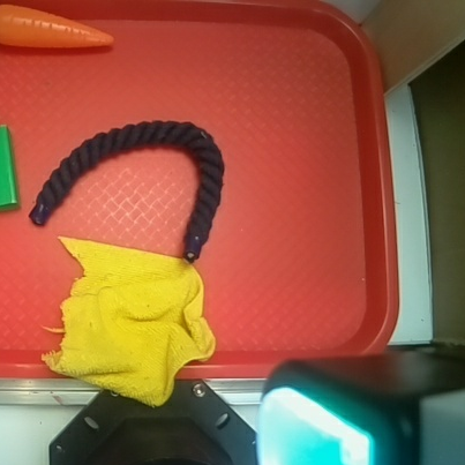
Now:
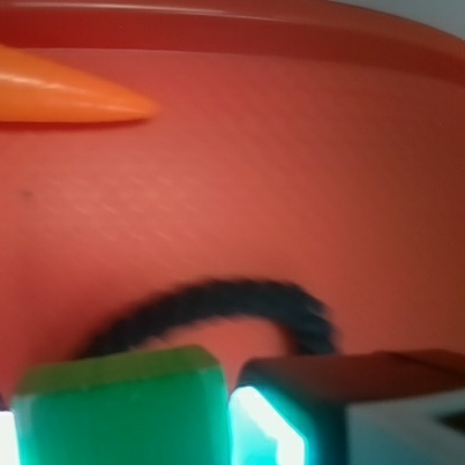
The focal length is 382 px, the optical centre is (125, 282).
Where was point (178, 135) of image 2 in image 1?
[126, 56]
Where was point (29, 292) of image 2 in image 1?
[45, 132]
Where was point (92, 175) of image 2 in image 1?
[81, 75]
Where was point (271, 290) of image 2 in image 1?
[177, 126]
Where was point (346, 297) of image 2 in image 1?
[233, 145]
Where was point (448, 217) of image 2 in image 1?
[302, 102]
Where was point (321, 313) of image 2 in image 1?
[211, 143]
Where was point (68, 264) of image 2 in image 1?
[66, 118]
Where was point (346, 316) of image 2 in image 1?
[235, 156]
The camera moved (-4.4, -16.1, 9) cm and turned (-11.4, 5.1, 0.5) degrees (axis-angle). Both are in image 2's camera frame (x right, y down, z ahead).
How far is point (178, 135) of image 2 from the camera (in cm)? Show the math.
Match in image 1: (126, 56)
Lens distortion: too large to triangulate
Estimated depth ≈ 14.5 cm
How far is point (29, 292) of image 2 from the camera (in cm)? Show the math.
Match in image 1: (45, 132)
Lens distortion: small
Corrected for the turn = (45, 132) rotated by (11.4, -5.1, -0.5) degrees = (-4, 31)
Parallax in y = 31 − 292 = -261 px
Pixels from centre = 31 − 282 = -251 px
Depth = (focal length × move down − pixels from centre × move ahead) ÷ parallax = (382 × (-16.1) − (-251) × 9) ÷ (-261) = (-6150.2 − (-2259)) ÷ (-261) = -3891.2 ÷ (-261) = 14.9 cm
